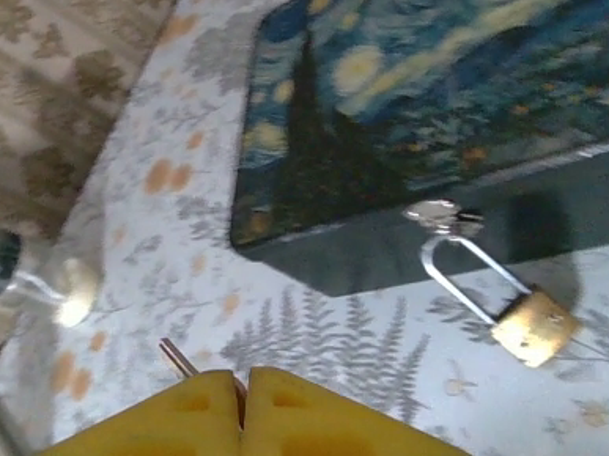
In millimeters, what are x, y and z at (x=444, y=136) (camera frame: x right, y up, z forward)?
(60, 40, 273)

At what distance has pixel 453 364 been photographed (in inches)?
12.87

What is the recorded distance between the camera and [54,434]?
0.53m

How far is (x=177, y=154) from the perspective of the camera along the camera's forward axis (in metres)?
0.58

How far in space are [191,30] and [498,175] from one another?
0.51 meters

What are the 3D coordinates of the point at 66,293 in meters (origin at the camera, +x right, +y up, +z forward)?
(-0.221, -0.061, 0.557)

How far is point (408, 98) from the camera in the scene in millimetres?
295

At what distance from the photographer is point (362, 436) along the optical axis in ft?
0.24

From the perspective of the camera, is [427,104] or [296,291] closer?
[427,104]

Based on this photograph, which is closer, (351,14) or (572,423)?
(572,423)

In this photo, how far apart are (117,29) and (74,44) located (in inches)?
2.47

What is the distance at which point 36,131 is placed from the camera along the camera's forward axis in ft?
2.35

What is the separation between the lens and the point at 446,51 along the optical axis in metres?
0.29

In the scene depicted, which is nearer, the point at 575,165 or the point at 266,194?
the point at 575,165

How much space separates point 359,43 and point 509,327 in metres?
0.16

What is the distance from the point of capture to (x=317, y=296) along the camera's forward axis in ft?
1.32

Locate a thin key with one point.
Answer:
[175,354]

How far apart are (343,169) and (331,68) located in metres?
0.07
